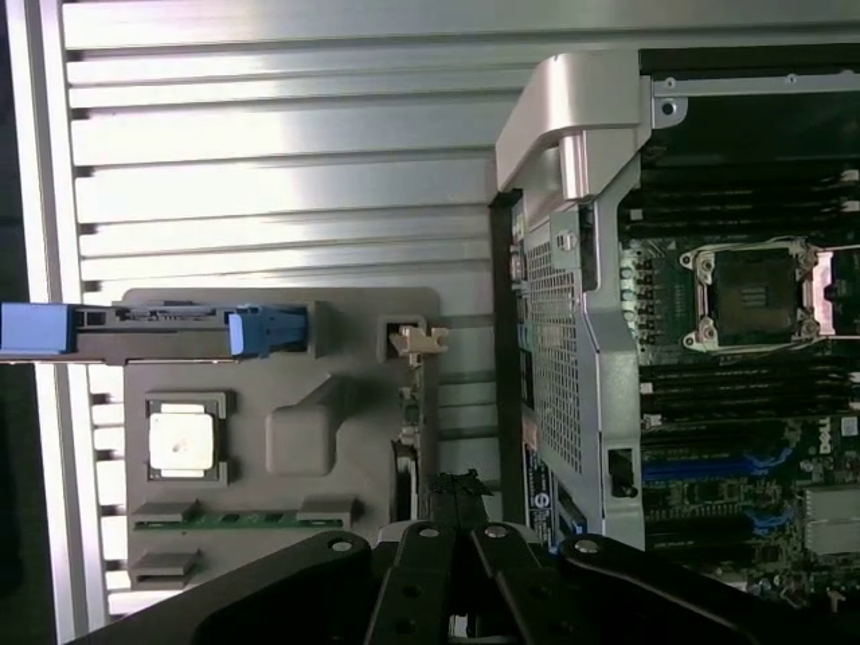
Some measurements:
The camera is 37.5 cm above the table.
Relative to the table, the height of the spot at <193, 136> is 0.0 cm.
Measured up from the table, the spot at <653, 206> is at 1.9 cm.
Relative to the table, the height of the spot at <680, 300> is 1.6 cm.
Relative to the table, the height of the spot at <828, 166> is 2.0 cm.
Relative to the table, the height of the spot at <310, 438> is 14.6 cm.
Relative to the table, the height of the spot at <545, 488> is 1.5 cm.
